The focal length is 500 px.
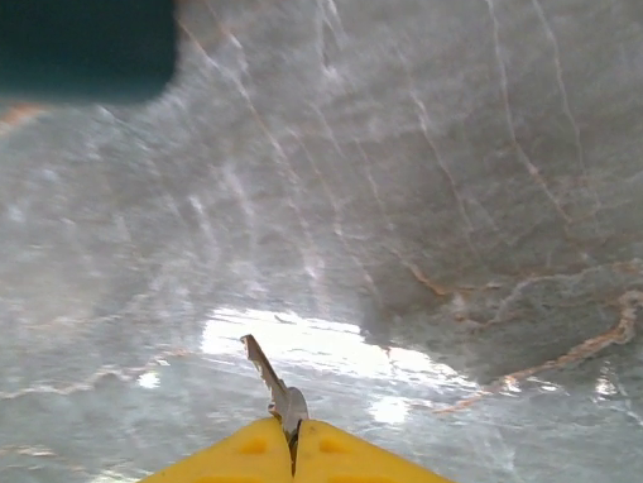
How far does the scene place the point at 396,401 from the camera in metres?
0.12

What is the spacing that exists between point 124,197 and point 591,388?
12.6 cm

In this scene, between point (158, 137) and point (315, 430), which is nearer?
point (315, 430)

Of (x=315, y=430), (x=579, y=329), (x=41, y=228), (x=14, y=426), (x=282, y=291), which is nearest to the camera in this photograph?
(x=315, y=430)

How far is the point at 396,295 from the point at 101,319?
0.09 m

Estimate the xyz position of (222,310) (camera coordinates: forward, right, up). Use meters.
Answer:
(0.135, -0.027, -0.019)

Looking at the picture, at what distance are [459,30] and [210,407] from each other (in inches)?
4.64

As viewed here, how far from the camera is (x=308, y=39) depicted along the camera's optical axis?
11.2cm

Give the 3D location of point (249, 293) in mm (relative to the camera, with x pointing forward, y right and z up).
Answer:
(131, -19, -14)

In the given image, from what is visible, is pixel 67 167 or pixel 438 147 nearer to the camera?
pixel 438 147

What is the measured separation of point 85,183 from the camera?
0.14 meters

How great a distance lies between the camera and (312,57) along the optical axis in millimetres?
113

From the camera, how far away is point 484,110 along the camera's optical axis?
10.4 cm

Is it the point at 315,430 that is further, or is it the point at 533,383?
the point at 533,383

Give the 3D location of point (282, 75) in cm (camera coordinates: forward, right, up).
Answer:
(11.6, -0.9, 3.9)

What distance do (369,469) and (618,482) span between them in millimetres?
73

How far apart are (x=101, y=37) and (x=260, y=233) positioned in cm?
5.6

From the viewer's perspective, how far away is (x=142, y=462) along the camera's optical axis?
158 mm

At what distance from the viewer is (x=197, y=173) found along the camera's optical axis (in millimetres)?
129

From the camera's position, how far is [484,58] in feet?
0.34

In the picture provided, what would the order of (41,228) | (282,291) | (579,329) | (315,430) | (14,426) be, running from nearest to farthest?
(315,430) < (579,329) < (282,291) < (41,228) < (14,426)

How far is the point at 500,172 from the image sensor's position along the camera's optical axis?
0.346ft
